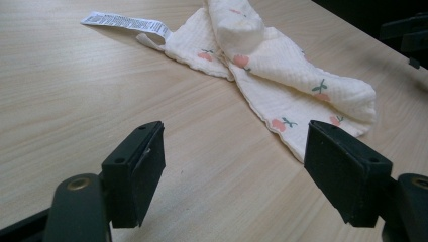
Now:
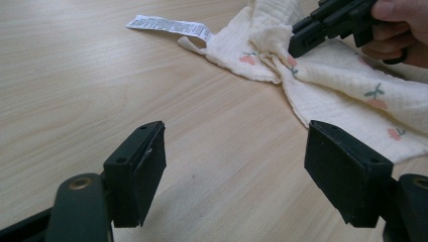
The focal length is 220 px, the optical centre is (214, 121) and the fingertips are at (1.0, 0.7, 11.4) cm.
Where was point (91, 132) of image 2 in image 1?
[84, 126]
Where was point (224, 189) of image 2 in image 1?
[210, 185]
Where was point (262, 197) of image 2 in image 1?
[245, 193]
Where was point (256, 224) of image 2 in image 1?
[239, 218]
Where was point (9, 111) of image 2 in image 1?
[3, 101]
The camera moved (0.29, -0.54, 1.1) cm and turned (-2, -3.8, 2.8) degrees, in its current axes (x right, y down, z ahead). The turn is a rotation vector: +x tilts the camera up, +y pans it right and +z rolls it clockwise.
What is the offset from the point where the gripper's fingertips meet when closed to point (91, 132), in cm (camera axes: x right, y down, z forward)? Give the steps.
In image 1: (84, 126)
Lens distortion: small
Without the rotation = (84, 126) rotated by (2, 3.8, -2.8) degrees = (103, 124)
Parallax in x = 103 - 91 = 12 px
Pixels from centre = 103 - 214 = -111 px
Depth = (focal length * move right - pixels from centre * move ahead) / parallax = (220 * 0.29 - (-111) * 1.1) / 12 = (63.8 - (-122.1)) / 12 = 185.9 / 12 = 15.5 cm
Right of the camera = (x - centre x) * depth / focal length = (91 - 214) * 15.5 / 220 = -8.7 cm
Down from the camera = (y - centre y) * depth / focal length = (132 - 121) * 15.5 / 220 = 0.8 cm
From the fingertips = (right, down, depth) - fingertips = (-8.7, 0.8, 15.5) - (1.0, 0.7, 11.4) = (-9.7, 0.1, 4.1) cm
Would the fingertips close on that exact spot? no
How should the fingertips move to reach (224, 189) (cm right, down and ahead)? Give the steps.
In image 1: (210, 185)
Lens distortion: small
Without the rotation = (210, 185) rotated by (2, 3.8, -2.8) degrees = (227, 177)
Parallax in y = 177 - 189 = -12 px
Pixels from centre = 177 - 121 = 56 px
Depth = (focal length * move down - pixels from centre * move ahead) / parallax = (220 * (-0.54) - 56 * 1.1) / (-12) = (-118.8 - 61.6) / (-12) = -180.4 / (-12) = 15.0 cm
Right of the camera = (x - centre x) * depth / focal length = (224 - 214) * 15.0 / 220 = 0.7 cm
Down from the camera = (y - centre y) * depth / focal length = (189 - 121) * 15.0 / 220 = 4.6 cm
From the fingertips = (right, down, depth) - fingertips = (0.7, 4.6, 15.0) - (1.0, 0.7, 11.4) = (-0.3, 3.9, 3.6) cm
Would the fingertips close on that exact spot? no
